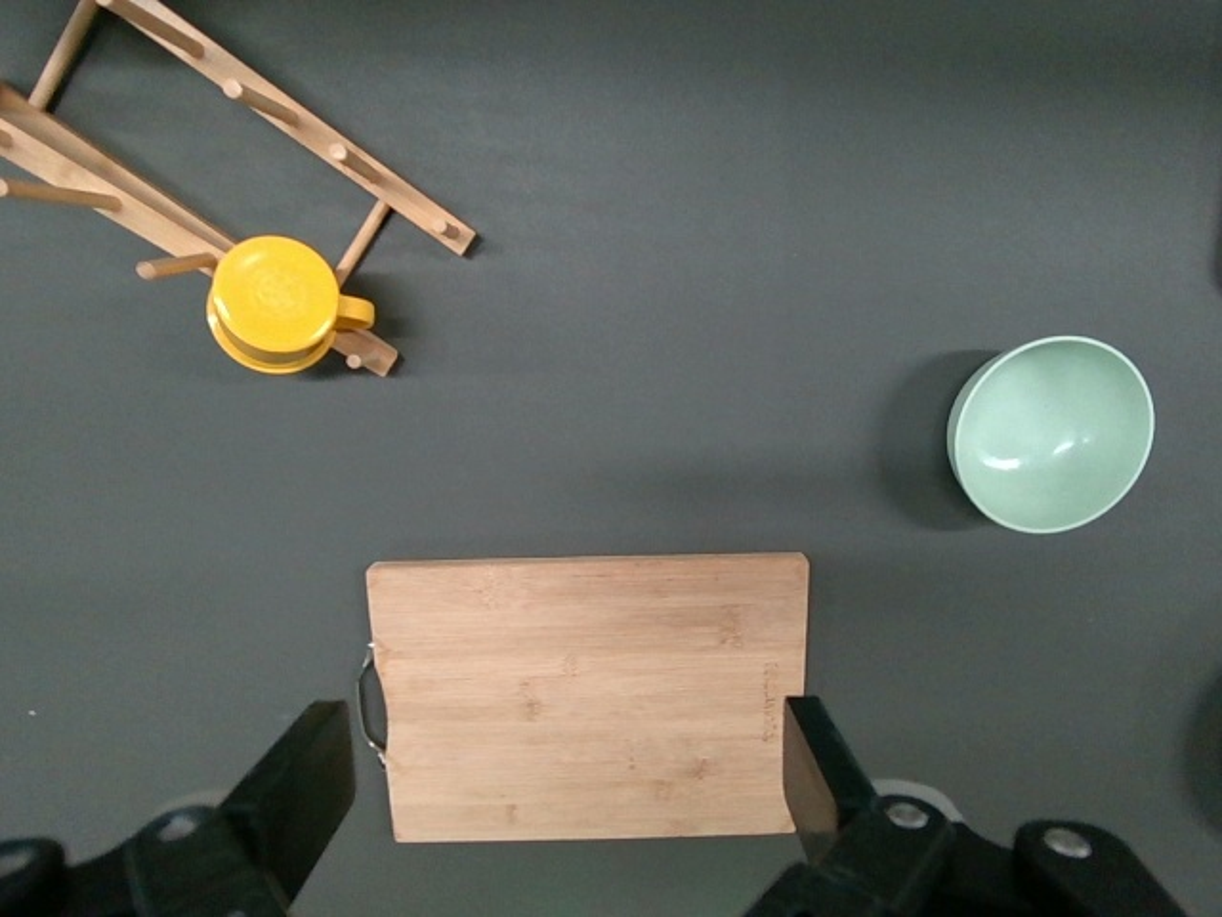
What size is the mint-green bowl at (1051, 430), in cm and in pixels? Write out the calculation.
Physical span ≈ 12.8 cm
Endpoints: (1019, 348), (1086, 521)
Span in the image = sqrt((1086 - 1019)^2 + (521 - 348)^2) = 186 px
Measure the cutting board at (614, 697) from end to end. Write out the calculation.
Physical span ≈ 32.2 cm
Endpoints: (387, 703), (799, 693)
Span in the image = sqrt((799 - 387)^2 + (703 - 693)^2) = 412 px
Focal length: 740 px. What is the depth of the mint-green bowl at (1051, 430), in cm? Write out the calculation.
Depth = focal length * physical span / span in the image = 740 * 12.8 / 186 = 50.9 cm
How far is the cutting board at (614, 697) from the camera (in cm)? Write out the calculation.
Depth = focal length * physical span / span in the image = 740 * 32.2 / 412 = 57.8 cm
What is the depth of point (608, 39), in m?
0.487
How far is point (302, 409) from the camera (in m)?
0.536
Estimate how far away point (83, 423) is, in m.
0.537
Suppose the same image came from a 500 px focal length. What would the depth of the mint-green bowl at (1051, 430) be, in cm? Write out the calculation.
Depth = focal length * physical span / span in the image = 500 * 12.8 / 186 = 34.4 cm
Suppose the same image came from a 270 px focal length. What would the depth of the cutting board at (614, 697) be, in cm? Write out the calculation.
Depth = focal length * physical span / span in the image = 270 * 32.2 / 412 = 21.1 cm
